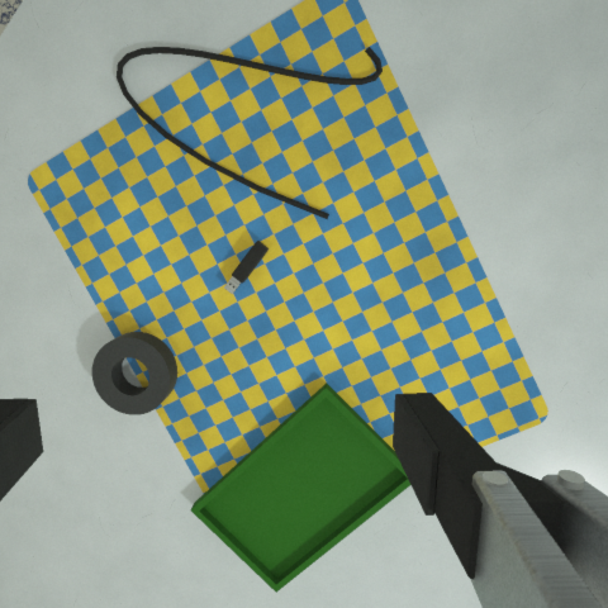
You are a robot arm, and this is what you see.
do i go right to grab the roll of tape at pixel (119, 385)? True or false?
=> false
Lining up with the tray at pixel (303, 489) — what's the left/right and up/down move for the gripper?
=> 42 millimeters right / 178 millimeters down
Exercise: find the lateral displacement from the fingertips to the spot at pixel (549, 326).
=> 224 millimeters right
Say the depth of the plug.
=> 362 millimeters
What's the left-right separation from the fingertips to the spot at pixel (95, 465)?
=> 142 millimeters left
Going 400 millimeters along the direction the fingers point: short of the roll of tape still? True or false?
=> false
